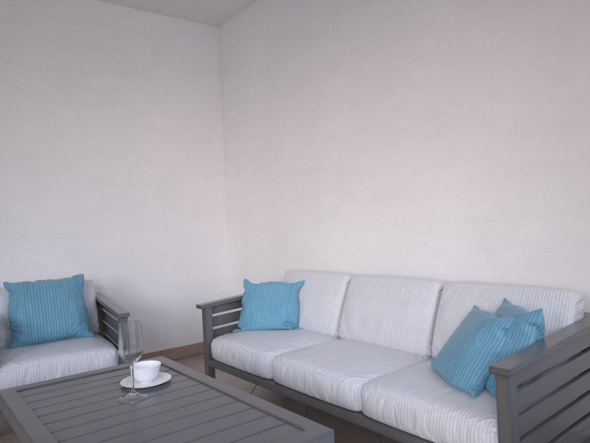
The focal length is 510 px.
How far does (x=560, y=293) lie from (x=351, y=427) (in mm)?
1269

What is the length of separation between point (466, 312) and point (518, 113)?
0.98 meters

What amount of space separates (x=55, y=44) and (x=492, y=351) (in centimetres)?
361

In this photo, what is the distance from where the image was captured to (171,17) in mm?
4359

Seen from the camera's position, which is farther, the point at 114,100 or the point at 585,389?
the point at 114,100

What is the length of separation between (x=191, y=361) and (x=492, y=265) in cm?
263

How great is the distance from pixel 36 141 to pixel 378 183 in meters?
2.46

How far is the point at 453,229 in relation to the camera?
2.76m

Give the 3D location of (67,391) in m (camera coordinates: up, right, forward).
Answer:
(-0.68, -0.91, 2.04)

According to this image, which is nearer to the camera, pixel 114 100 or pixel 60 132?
pixel 60 132

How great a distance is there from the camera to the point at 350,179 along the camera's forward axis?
132 inches

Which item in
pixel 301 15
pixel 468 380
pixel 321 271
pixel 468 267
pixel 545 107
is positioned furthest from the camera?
pixel 301 15

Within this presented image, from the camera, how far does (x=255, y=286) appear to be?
134 inches

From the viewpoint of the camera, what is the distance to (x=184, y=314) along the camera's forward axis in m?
4.35

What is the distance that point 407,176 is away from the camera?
2985 mm

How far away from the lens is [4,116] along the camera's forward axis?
11.7 feet

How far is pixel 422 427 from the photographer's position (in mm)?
1933

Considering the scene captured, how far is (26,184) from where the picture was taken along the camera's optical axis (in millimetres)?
3638

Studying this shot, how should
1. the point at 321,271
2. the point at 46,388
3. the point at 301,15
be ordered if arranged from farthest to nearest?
1. the point at 301,15
2. the point at 321,271
3. the point at 46,388

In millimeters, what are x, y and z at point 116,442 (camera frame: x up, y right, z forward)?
(-660, -533, 1526)

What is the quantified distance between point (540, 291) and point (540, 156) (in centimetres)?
63

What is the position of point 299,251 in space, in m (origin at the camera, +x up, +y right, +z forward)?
(-0.23, 0.04, 3.81)

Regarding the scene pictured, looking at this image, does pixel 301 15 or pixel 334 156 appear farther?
pixel 301 15
